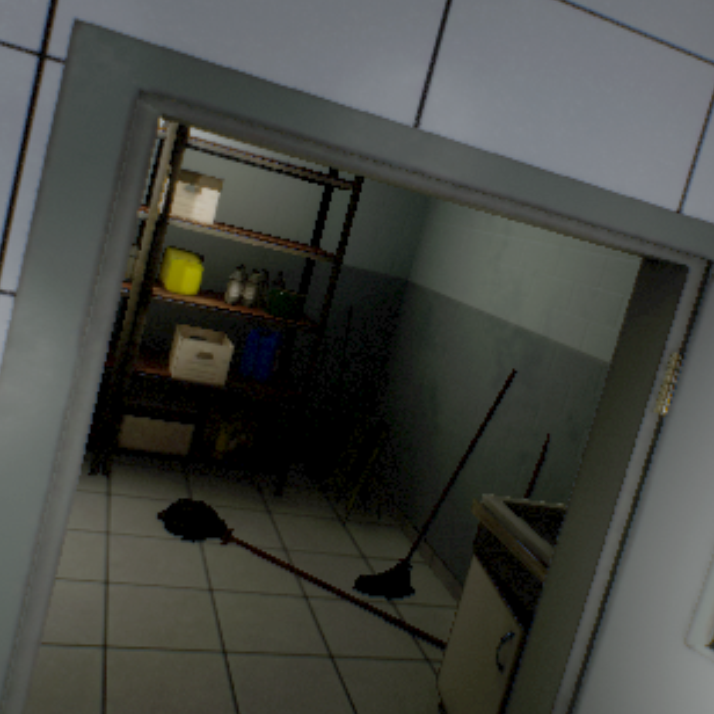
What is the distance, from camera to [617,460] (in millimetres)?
2205

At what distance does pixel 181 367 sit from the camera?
4.69m

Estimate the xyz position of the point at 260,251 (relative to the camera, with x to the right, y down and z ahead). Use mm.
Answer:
(-710, -799, 5454)

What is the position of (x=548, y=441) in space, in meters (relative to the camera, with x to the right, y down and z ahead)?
(0.98, 0.42, 3.83)

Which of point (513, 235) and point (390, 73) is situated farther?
point (513, 235)

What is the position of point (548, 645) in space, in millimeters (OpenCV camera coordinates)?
(595, 885, 2366)

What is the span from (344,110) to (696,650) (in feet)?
5.31

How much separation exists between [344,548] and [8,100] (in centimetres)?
367

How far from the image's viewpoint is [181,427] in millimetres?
4825

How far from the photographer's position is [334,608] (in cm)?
394

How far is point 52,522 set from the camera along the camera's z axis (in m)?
1.70

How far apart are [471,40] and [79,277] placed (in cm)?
105

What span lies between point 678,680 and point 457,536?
99.4 inches

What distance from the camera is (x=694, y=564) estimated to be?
198 cm

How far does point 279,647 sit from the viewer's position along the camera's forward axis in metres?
3.48

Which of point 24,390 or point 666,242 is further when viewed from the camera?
point 666,242

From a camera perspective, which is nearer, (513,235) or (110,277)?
(110,277)

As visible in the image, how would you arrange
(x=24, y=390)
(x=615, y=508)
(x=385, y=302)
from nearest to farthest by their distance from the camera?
(x=24, y=390) < (x=615, y=508) < (x=385, y=302)

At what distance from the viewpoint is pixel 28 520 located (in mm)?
1660

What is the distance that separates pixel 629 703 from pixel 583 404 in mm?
1729

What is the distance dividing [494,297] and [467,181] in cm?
286

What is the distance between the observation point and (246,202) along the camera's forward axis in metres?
5.33

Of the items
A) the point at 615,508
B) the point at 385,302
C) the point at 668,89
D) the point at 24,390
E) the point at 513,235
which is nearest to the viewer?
the point at 24,390
